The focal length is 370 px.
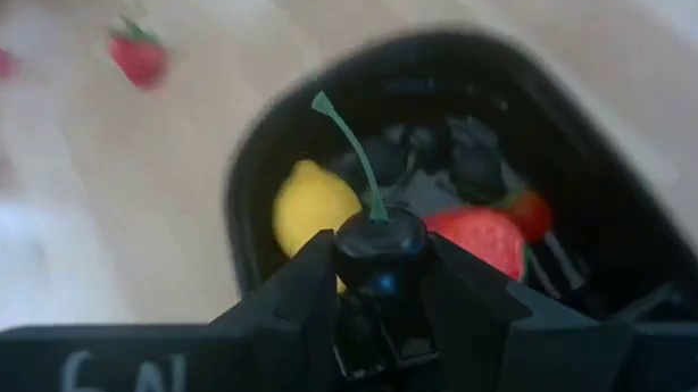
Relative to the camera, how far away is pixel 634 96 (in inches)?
7.10

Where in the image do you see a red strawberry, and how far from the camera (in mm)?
(471, 236), 153 mm

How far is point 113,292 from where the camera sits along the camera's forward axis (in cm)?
23.2

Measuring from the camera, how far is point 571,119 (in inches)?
5.67

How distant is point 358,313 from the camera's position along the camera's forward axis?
184 millimetres

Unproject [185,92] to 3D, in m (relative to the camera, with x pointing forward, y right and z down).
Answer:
(0.258, -0.115, -0.073)

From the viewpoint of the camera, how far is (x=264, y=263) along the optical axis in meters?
0.169

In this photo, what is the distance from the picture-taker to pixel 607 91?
184 mm

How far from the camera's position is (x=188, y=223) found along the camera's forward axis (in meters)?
0.229

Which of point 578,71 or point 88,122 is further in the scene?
point 88,122

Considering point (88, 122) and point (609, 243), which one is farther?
point (88, 122)

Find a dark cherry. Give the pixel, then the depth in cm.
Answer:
(377, 242), 9.1 cm

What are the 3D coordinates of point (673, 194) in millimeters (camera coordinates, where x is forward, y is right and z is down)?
(166, 146, -1)

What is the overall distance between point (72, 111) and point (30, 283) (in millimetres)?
132

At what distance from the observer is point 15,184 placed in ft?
0.923

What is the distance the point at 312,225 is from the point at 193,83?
16.0cm

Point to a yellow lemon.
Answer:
[312,208]

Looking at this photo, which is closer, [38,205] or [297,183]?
[297,183]

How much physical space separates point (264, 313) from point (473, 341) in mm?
39

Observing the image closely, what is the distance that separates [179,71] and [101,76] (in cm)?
7.5
